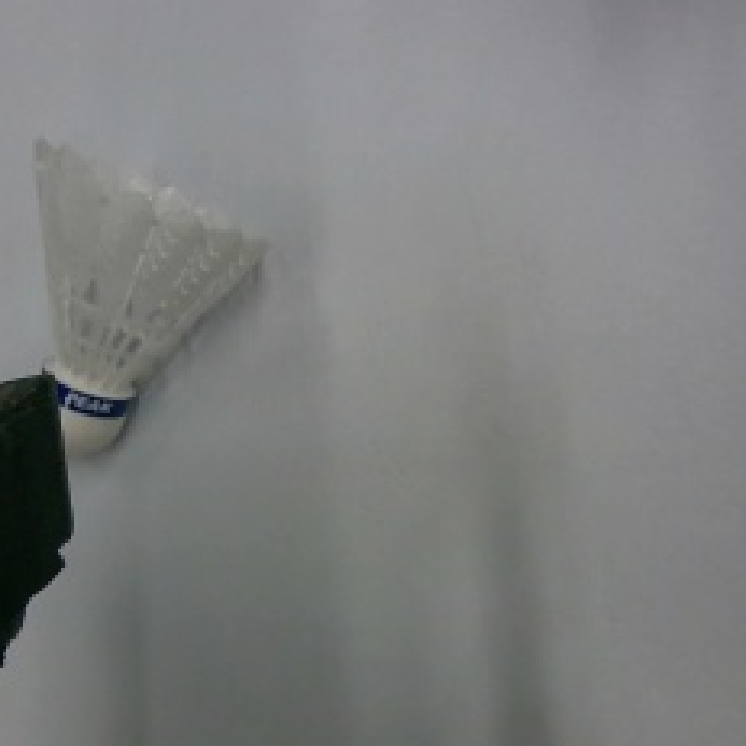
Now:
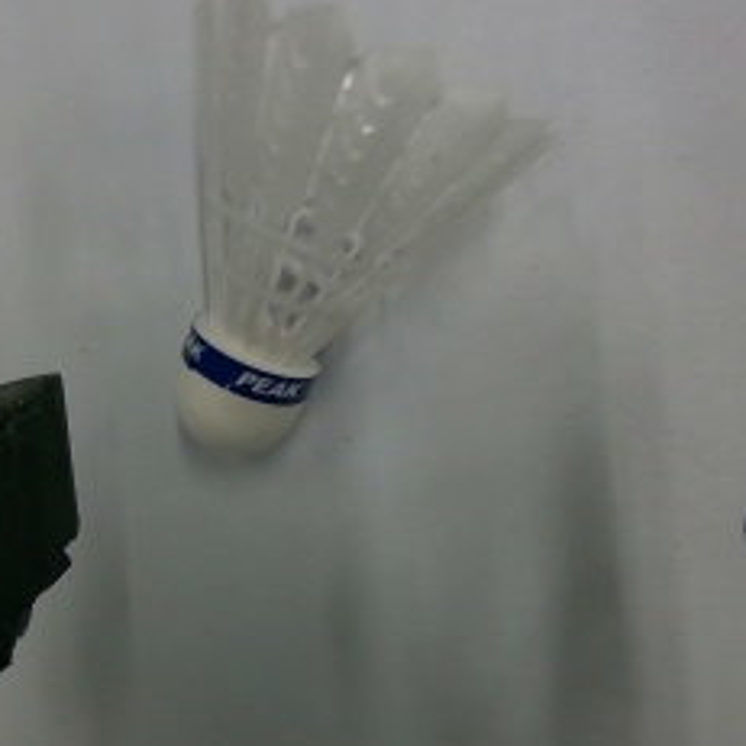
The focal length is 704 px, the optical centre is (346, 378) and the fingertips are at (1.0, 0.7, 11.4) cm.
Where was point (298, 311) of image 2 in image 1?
[125, 358]
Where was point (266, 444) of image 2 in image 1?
[98, 447]
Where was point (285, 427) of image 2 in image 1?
[113, 435]
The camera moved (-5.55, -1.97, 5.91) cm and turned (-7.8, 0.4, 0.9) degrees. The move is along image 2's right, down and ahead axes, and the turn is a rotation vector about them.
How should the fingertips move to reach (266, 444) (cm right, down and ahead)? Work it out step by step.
Same point in image 1: (98, 447)
Lens distortion: small
Corrected for the turn = (98, 447) rotated by (7.8, -0.4, -0.9) degrees = (94, 355)
Parallax in x = 94 − 266 = -172 px
Pixels from centre = 94 − 346 = -252 px
Depth = (focal length × move right − pixels from centre × move ahead) ÷ parallax = (704 × (-5.55) − (-252) × 5.91) ÷ (-172) = (-3907.2 − (-1489.32)) ÷ (-172) = -2417.88 ÷ (-172) = 14.1 cm
Right of the camera = (x − centre x) × depth ÷ focal length = (266 − 346) × 14.1 ÷ 704 = -1.6 cm
Down from the camera = (y − centre y) × depth ÷ focal length = (444 − 378) × 14.1 ÷ 704 = 1.3 cm
From the fingertips = (right, down, depth) − fingertips = (-1.6, 1.3, 14.1) − (1.0, 0.7, 11.4) = (-2.6, 0.6, 2.7) cm
Between the fingers? no
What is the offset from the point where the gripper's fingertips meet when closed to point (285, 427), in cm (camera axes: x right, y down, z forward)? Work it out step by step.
Same point in image 1: (113, 435)
Lens distortion: small
Corrected for the turn = (113, 435) rotated by (7.8, -0.4, -0.9) degrees = (108, 343)
Parallax in x = 108 − 285 = -177 px
Pixels from centre = 108 − 346 = -238 px
Depth = (focal length × move right − pixels from centre × move ahead) ÷ parallax = (704 × (-5.55) − (-238) × 5.91) ÷ (-177) = (-3907.2 − (-1406.58)) ÷ (-177) = -2500.62 ÷ (-177) = 14.1 cm
Right of the camera = (x − centre x) × depth ÷ focal length = (285 − 346) × 14.1 ÷ 704 = -1.2 cm
Down from the camera = (y − centre y) × depth ÷ focal length = (427 − 378) × 14.1 ÷ 704 = 1.0 cm
From the fingertips = (right, down, depth) − fingertips = (-1.2, 1.0, 14.1) − (1.0, 0.7, 11.4) = (-2.2, 0.3, 2.7) cm
Between the fingers? no
